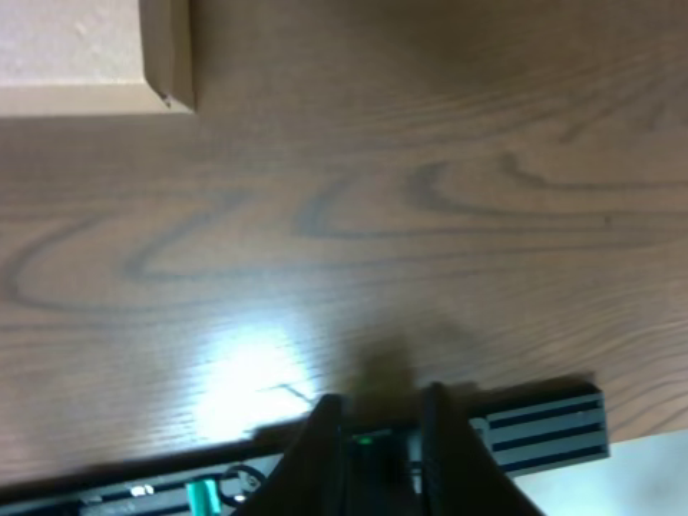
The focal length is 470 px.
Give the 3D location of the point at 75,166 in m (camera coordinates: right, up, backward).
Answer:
(-0.203, 0.069, -0.362)

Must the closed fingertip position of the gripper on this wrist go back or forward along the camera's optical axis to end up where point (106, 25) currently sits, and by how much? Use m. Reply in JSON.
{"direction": "forward", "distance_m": 0.164}

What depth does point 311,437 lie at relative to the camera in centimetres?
7.3

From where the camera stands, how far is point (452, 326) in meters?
0.380

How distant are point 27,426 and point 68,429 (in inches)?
1.20

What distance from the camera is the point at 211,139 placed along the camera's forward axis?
0.362m

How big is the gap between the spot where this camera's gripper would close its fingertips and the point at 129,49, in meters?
0.253

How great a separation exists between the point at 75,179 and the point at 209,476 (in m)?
0.250

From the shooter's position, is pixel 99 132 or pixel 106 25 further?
pixel 99 132

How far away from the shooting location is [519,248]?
1.229ft

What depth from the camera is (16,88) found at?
0.264m

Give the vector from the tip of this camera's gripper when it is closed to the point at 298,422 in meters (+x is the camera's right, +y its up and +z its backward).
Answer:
(-0.042, -0.101, -0.291)

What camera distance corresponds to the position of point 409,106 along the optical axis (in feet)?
1.188

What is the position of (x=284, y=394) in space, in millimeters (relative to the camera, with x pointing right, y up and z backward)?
(-48, -112, -383)

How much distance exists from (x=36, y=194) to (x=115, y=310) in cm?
10.5

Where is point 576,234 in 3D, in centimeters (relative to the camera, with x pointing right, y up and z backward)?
(19.3, 2.0, -37.4)

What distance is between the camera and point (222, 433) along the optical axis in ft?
1.264

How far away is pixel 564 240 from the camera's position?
37.4 cm

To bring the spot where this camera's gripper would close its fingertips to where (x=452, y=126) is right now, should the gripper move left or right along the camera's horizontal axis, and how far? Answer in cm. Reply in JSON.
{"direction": "right", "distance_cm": 8.1}

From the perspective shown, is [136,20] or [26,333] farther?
[26,333]

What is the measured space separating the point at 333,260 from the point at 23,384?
26.2cm

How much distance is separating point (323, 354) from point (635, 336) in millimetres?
268

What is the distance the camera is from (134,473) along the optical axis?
1.267 feet

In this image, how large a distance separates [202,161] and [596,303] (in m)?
0.342
